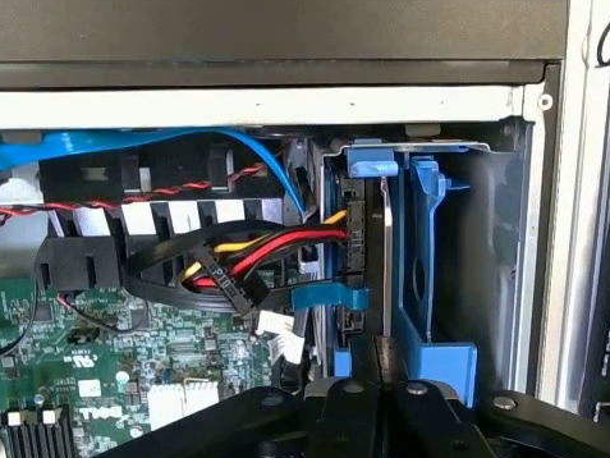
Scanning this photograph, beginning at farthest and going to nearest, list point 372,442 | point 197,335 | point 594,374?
1. point 594,374
2. point 197,335
3. point 372,442

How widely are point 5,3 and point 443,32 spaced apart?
12.5 centimetres

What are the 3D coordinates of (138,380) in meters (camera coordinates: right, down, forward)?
(-0.108, 0.099, 0.338)

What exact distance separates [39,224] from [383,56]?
259 millimetres

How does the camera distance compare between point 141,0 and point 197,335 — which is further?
point 197,335

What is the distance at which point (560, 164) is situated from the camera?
0.34 metres

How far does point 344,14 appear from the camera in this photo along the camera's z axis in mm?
145

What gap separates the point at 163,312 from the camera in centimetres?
32.8

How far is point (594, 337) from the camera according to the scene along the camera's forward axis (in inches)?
13.97

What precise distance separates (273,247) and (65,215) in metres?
0.13

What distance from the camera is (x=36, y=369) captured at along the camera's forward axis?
33.4 centimetres

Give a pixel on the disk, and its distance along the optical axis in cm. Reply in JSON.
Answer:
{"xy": [376, 251], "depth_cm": 18.3}

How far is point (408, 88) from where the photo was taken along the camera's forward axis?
151 millimetres

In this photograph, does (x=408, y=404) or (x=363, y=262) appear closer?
(x=408, y=404)

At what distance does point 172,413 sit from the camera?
337 mm

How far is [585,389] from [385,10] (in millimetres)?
341

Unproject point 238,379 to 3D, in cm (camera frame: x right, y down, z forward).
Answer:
(-4.4, 10.0, 34.2)

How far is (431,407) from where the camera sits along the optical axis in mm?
97
